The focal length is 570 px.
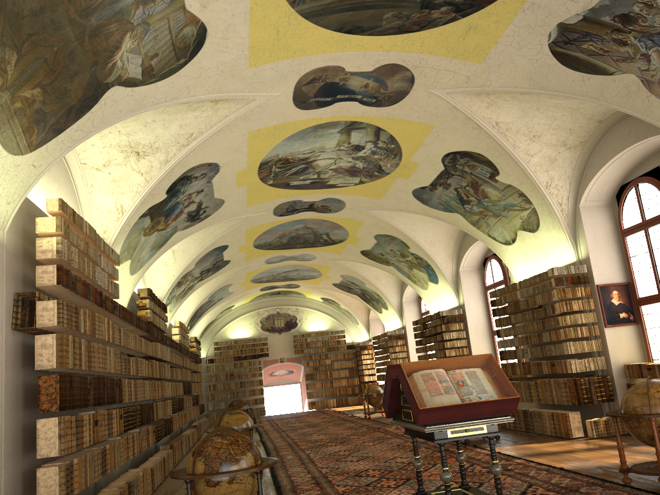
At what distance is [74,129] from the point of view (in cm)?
803

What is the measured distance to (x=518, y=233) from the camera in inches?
613

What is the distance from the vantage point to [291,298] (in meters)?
38.1

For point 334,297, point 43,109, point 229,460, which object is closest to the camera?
point 229,460

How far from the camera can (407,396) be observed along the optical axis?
7069 millimetres

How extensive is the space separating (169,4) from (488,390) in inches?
248

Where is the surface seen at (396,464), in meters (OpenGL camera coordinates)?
(1.34, -4.18, -11.61)

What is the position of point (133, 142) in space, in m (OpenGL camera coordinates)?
(-3.80, 2.24, -11.03)

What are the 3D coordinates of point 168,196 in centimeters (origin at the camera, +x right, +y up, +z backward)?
(-368, 142, -1304)

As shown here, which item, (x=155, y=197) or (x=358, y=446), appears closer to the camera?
(x=155, y=197)

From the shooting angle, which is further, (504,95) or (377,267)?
(377,267)

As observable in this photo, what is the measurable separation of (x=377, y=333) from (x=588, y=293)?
23.7m

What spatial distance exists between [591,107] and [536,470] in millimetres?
7204

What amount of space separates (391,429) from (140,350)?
872 cm

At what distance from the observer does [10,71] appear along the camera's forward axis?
6182mm

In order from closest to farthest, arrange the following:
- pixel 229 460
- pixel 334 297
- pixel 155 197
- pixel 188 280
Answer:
1. pixel 229 460
2. pixel 155 197
3. pixel 188 280
4. pixel 334 297

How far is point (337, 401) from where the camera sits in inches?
1412

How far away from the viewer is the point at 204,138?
1153 cm

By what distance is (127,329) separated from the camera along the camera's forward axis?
1367cm

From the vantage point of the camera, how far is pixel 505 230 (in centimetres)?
1598

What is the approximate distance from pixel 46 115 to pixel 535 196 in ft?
35.5

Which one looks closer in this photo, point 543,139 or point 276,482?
point 276,482

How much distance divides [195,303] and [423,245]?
11.9 meters
